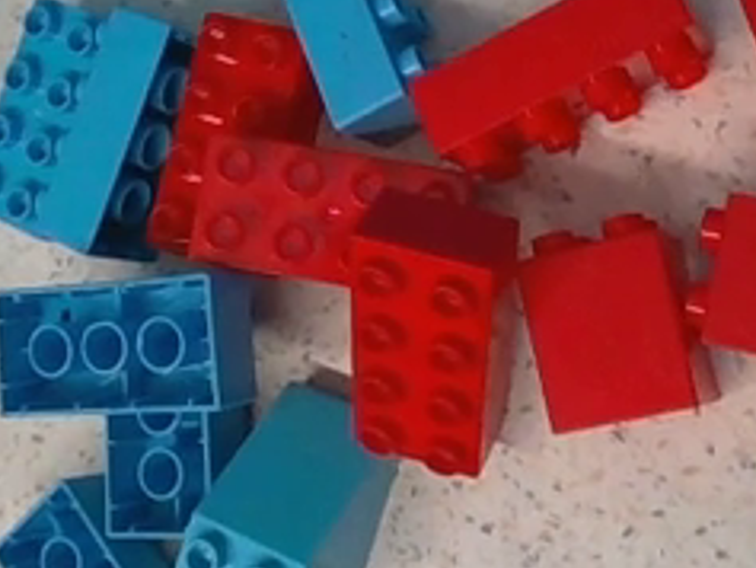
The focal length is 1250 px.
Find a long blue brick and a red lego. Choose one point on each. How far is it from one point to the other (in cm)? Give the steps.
Long blue brick: at (151, 343), depth ~ 29.7 cm
Red lego: at (511, 94), depth ~ 27.8 cm
Gap across the image ~ 10.1 cm
Depth gap = 29.7 - 27.8 = 1.9 cm
Straight-line distance = sqrt(gap across the image**2 + depth gap**2) = sqrt(10.1**2 + 1.9**2) = 10.3 cm
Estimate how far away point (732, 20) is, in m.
0.290
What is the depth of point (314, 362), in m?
0.326
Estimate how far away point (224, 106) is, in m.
0.323
